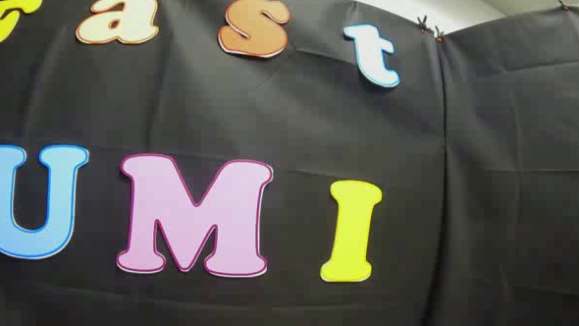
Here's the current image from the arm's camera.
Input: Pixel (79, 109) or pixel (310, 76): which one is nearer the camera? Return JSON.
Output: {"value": "pixel (79, 109)"}
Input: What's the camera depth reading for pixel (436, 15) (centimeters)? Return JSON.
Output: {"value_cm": 120.2}
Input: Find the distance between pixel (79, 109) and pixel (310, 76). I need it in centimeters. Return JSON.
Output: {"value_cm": 62.4}
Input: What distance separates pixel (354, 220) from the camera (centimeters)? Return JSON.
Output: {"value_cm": 85.6}
